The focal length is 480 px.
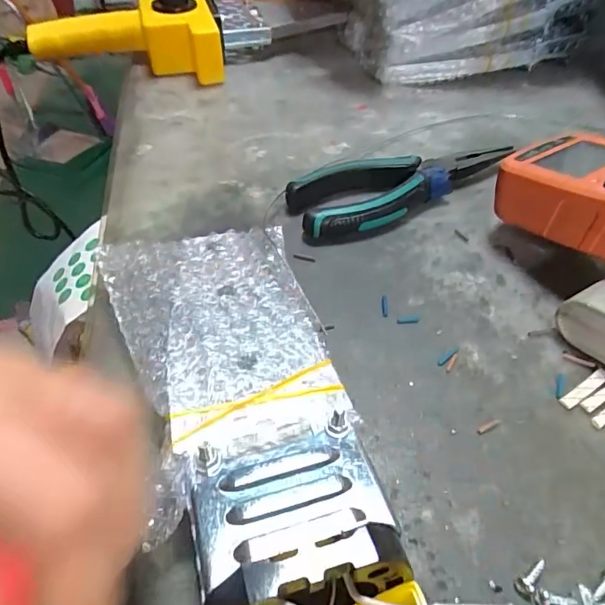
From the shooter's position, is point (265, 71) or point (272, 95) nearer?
point (272, 95)

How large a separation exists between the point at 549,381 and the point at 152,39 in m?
0.41

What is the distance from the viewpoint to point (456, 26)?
39.1 centimetres

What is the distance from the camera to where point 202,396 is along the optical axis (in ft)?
0.59

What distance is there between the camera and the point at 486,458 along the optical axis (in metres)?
0.19

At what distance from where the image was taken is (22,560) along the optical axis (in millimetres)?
87

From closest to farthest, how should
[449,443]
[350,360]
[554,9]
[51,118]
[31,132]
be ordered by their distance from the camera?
[449,443] < [350,360] < [554,9] < [31,132] < [51,118]

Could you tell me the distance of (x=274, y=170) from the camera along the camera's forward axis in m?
0.33

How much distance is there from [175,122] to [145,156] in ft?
0.17

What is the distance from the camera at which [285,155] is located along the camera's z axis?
343 mm

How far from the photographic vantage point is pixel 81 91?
1924 mm

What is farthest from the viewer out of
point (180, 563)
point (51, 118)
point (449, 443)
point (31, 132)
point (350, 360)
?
point (51, 118)

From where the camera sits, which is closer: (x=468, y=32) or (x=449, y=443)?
(x=449, y=443)

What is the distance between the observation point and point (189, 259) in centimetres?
23.9

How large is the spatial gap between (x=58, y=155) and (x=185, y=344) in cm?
186.6

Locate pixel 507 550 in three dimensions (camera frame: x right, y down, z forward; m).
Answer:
(0.073, 0.088, 0.170)

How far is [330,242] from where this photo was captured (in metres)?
0.28

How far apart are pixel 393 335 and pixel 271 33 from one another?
353mm

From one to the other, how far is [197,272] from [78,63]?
8.772 ft

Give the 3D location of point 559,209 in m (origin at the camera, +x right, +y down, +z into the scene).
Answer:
(0.128, -0.046, 0.240)

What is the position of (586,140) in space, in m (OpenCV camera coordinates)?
(0.159, -0.090, 0.268)

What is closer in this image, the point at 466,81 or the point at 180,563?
the point at 180,563

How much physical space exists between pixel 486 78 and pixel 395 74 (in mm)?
83
